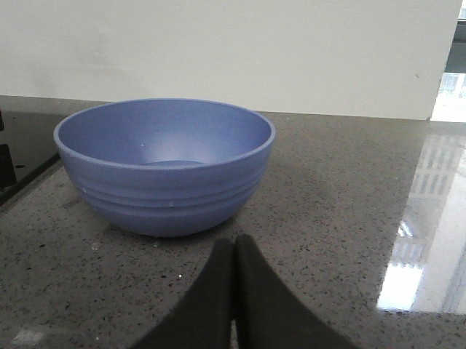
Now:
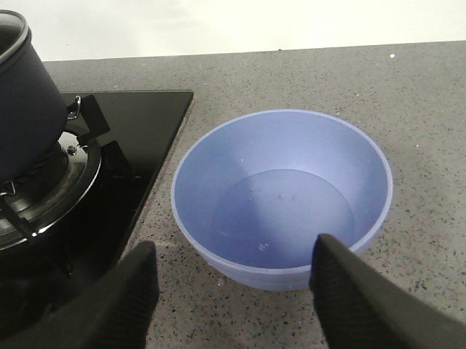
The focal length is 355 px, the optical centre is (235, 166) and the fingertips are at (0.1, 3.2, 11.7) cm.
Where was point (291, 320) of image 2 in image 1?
[170, 274]
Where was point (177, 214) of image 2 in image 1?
[62, 144]
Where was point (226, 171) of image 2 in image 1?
[123, 151]
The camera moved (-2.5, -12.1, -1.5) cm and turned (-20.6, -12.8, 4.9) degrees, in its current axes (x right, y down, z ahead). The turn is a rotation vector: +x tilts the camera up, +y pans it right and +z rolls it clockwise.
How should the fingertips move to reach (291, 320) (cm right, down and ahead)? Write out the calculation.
In image 1: (170, 274)
Lens distortion: small
With the camera's turn undone = (170, 274) rotated by (20.6, 12.8, -4.9) degrees = (255, 144)
Shift in y = 144 − 320 = -176 px
Pixels from centre = 144 − 166 = -22 px
Depth = (focal length × move down − pixels from centre × move ahead) ÷ shift = (355 × (-12.1) − (-22) × (-1.5)) ÷ (-176) = (-4295.5 − 33) ÷ (-176) = -4328.5 ÷ (-176) = 24.6 cm
Right of the camera ≈ 3.8 cm
Down from the camera ≈ 10.5 cm
From the fingertips = (right, down, depth) − fingertips = (3.8, 10.5, 24.6) − (0.1, 3.2, 11.7) = (3.7, 7.3, 12.9) cm
Would closing now pinch that exact spot? no
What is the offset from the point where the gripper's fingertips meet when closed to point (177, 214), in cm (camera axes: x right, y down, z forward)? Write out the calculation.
In image 1: (62, 144)
Lens distortion: small
With the camera's turn undone = (62, 144) rotated by (20.6, 12.8, -4.9) degrees = (136, 26)
Shift in y = 26 − 214 = -188 px
Pixels from centre = 26 − 166 = -140 px
Depth = (focal length × move down − pixels from centre × move ahead) ÷ shift = (355 × (-12.1) − (-140) × (-1.5)) ÷ (-188) = (-4295.5 − 210) ÷ (-188) = -4505.5 ÷ (-188) = 24.0 cm
Right of the camera = (x − centre x) × depth ÷ focal length = (177 − 235) × 24.0 ÷ 355 = -3.9 cm
Down from the camera = (y − centre y) × depth ÷ focal length = (214 − 166) × 24.0 ÷ 355 = 3.2 cm
From the fingertips = (right, down, depth) − fingertips = (-3.9, 3.2, 24.0) − (0.1, 3.2, 11.7) = (-4.0, 0.0, 12.3) cm
Would closing now pinch that exact spot? no
